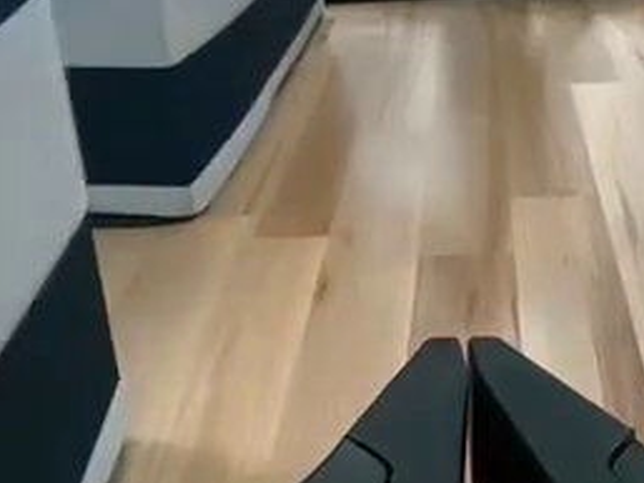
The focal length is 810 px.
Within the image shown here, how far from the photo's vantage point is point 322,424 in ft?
0.96

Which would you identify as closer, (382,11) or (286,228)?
(286,228)

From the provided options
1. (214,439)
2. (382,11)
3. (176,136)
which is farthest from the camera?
(382,11)

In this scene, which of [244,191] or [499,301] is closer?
[499,301]

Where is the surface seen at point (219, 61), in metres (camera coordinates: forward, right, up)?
(0.431, -0.053, 0.095)

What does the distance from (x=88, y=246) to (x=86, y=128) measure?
0.515 ft

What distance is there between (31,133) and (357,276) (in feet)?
0.62

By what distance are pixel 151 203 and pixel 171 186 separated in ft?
0.05

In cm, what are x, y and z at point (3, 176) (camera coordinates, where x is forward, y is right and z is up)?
(19.0, -7.1, 1.5)

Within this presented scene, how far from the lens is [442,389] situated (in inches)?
3.37

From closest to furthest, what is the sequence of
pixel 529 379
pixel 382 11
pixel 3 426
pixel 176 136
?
pixel 529 379 < pixel 3 426 < pixel 176 136 < pixel 382 11

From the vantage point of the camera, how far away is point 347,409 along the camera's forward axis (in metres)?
0.30

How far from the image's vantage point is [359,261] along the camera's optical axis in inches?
14.76

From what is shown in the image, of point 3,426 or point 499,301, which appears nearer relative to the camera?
point 3,426

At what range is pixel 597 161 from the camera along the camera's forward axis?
42.3 centimetres

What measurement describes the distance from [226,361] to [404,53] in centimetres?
33.5

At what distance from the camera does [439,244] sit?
1.238 feet

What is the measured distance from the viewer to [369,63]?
22.99 inches

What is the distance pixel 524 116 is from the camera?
481 mm

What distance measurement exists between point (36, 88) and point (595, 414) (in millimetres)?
169

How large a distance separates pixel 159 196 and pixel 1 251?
22.3cm

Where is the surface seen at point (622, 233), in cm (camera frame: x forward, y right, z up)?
(36.5, 14.0, 0.3)

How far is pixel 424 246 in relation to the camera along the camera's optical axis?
37.7cm
